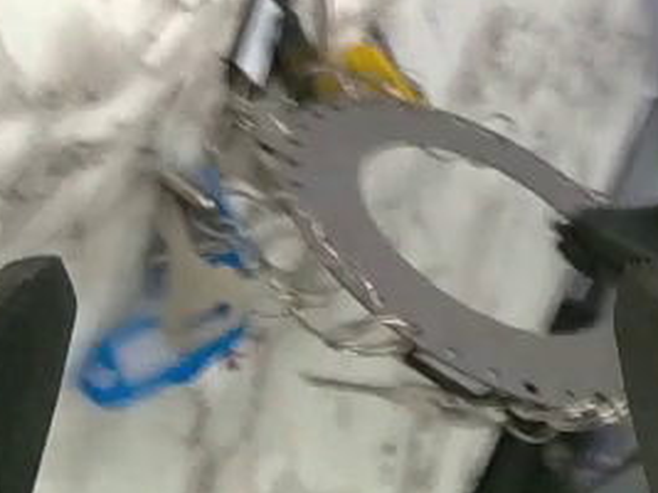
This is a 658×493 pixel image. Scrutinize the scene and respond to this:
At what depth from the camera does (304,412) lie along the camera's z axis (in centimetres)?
36.9

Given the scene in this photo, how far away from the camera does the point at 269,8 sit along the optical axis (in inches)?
12.69

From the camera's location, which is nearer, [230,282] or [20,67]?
[20,67]

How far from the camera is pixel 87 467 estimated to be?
0.900 feet

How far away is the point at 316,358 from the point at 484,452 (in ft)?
0.660

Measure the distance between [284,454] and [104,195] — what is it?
13.6 cm

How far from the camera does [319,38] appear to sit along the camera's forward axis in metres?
0.353

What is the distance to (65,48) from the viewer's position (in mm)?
249

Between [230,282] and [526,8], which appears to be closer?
[230,282]

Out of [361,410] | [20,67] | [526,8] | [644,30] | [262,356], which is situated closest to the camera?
[20,67]

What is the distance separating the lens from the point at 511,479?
581 mm

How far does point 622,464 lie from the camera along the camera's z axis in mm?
815

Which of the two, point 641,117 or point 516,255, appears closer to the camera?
point 516,255

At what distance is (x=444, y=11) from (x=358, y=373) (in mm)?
172

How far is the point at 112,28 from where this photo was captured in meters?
0.262

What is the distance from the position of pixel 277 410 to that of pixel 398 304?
0.402 feet

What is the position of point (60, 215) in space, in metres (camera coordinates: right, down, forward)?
(-0.069, -0.008, 0.254)

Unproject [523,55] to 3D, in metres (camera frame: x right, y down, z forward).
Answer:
(0.111, -0.109, 0.537)

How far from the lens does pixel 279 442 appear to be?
0.358 metres

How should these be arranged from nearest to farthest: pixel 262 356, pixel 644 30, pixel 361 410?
pixel 262 356
pixel 361 410
pixel 644 30

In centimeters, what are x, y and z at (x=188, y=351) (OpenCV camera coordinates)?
(-4.2, 3.1, 29.8)

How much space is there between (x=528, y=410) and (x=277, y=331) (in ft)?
0.411

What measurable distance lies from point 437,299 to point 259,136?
0.265 ft
